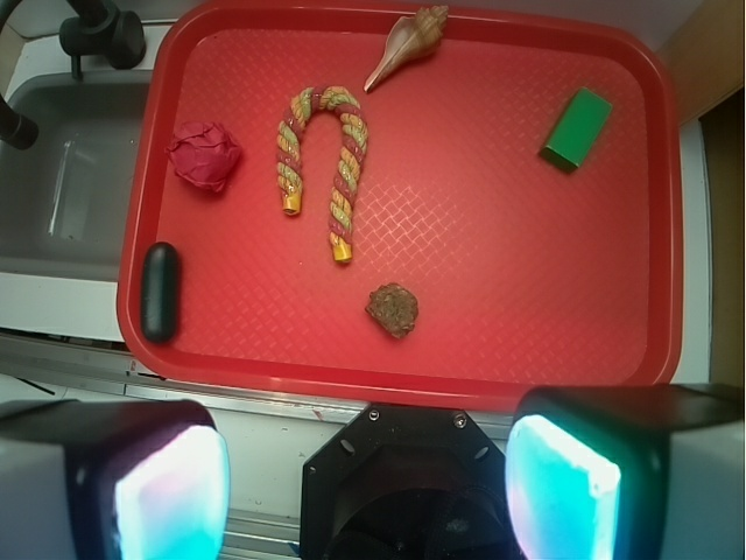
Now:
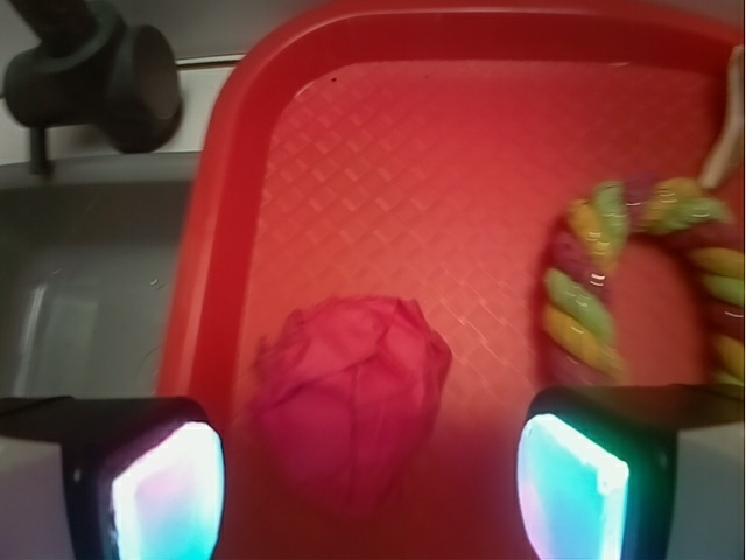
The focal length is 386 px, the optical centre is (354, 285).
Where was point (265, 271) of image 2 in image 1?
[179, 122]
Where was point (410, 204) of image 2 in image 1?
[240, 96]
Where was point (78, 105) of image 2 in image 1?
[98, 47]
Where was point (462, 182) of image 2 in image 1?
[262, 87]
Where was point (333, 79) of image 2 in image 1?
[215, 37]
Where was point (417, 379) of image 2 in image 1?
[216, 145]
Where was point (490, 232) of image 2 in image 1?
[269, 108]
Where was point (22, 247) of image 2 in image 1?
[58, 119]
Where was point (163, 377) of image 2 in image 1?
[138, 156]
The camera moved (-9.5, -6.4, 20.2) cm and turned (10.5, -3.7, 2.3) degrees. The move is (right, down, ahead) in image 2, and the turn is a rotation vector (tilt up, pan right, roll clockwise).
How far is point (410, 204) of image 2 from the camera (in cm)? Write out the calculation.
In image 1: (240, 96)
Lens distortion: small
Corrected for the turn = (240, 96) rotated by (-10.5, 3.7, -2.3) degrees = (268, 183)
Disparity in x = 268 - 410 = -142 px
Pixels from centre = 268 - 354 = -86 px
Depth = (focal length * move right - pixels from centre * move ahead) / disparity = (386 * (-9.5) - (-86) * 20.2) / (-142) = (-3667 - (-1737.2)) / (-142) = -1929.8 / (-142) = 13.6 cm
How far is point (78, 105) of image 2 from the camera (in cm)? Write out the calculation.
In image 1: (98, 47)
Lens distortion: too large to triangulate
Depth ≈ 13.2 cm
